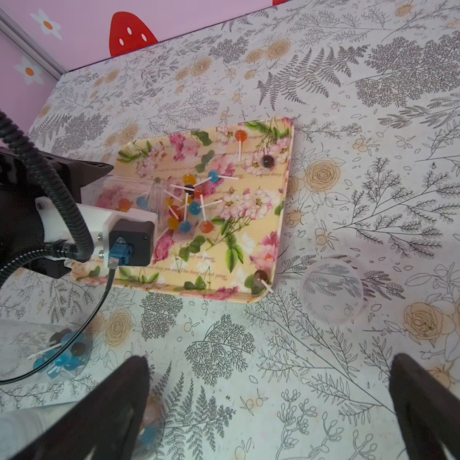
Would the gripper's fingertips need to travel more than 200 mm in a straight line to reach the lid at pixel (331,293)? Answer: no
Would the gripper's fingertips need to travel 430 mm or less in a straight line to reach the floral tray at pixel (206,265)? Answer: yes
